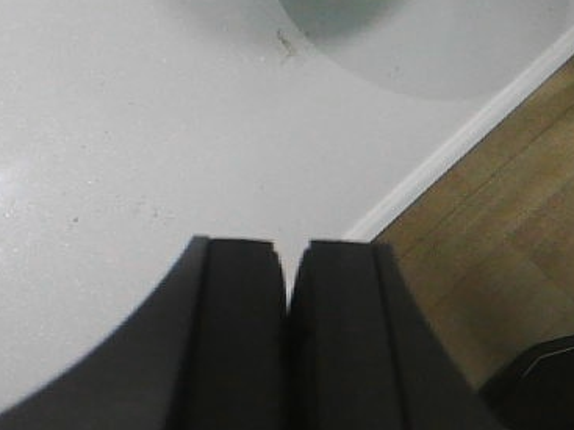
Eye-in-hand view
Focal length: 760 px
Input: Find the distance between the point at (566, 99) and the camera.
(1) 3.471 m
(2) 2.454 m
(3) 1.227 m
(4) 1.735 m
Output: 3
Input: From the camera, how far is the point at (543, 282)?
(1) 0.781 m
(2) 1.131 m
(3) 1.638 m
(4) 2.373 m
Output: 2
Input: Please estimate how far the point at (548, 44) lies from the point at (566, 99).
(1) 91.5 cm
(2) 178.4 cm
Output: 1
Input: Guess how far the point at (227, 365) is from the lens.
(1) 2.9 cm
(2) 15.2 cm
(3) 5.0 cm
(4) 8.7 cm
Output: 4
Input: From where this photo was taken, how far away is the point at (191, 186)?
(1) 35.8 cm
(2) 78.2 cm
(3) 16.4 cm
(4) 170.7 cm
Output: 1
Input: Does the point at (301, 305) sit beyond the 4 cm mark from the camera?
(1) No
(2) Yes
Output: 2
